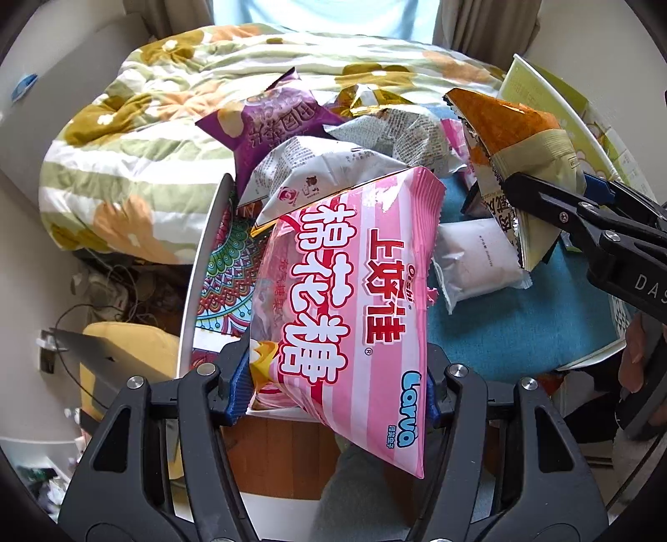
Please tell me the depth of point 166,215 as seen from the camera. In inches, please. Answer in JSON. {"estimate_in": 19.2}
How far away from the viewer does point 420,86 sit? In inches, please. Answer in JSON. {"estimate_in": 25.3}
How far away from the viewer does point 407,372 sit? In inches, please. Answer in JSON. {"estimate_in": 2.8}
